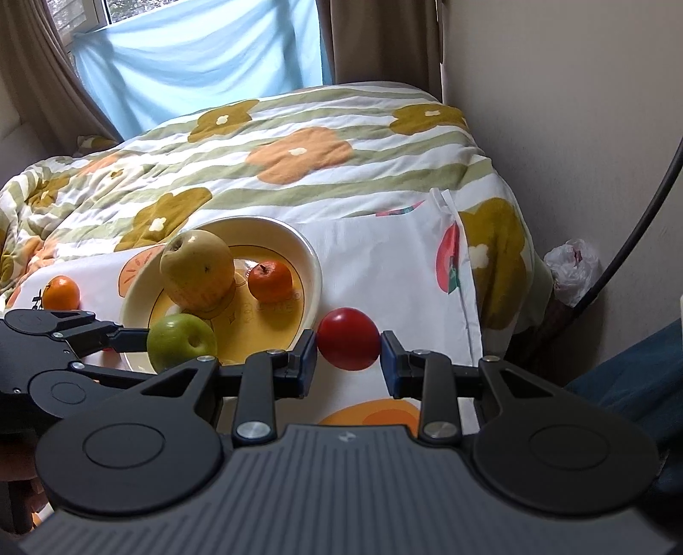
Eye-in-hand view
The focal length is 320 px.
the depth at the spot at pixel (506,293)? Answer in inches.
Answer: Looks like 20.1 in.
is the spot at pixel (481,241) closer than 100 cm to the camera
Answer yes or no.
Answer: Yes.
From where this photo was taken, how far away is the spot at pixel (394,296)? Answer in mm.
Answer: It's 275 mm away.
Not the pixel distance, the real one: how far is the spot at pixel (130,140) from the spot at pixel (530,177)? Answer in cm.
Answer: ~154.5 cm
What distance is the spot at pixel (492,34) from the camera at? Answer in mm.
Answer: I'd estimate 707 mm.
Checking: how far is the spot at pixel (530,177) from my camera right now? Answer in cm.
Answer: Maybe 77.6 cm.
